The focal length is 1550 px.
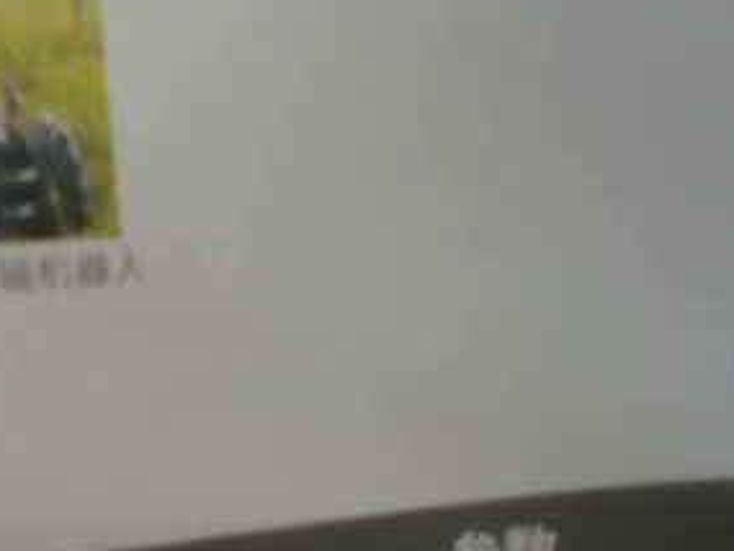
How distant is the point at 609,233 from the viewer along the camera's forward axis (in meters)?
0.13

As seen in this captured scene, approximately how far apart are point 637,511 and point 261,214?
0.04 m

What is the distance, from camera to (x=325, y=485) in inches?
4.66

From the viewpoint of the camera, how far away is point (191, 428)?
0.382ft

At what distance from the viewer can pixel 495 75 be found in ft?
0.42

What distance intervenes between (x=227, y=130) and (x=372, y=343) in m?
0.02

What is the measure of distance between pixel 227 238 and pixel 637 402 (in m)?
0.04

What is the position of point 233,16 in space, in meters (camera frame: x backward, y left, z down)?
(-0.117, 0.010, -0.019)

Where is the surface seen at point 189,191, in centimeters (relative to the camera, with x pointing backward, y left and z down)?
(-11.6, 1.3, -0.6)

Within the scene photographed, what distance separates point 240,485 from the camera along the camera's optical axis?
11.7cm

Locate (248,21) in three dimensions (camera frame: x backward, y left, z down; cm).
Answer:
(-11.7, 0.9, -1.9)

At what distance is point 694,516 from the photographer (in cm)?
13.3

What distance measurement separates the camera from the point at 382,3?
0.12 meters

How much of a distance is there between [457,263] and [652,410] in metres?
0.02

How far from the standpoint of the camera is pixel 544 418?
0.416 feet

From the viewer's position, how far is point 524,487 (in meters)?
0.13
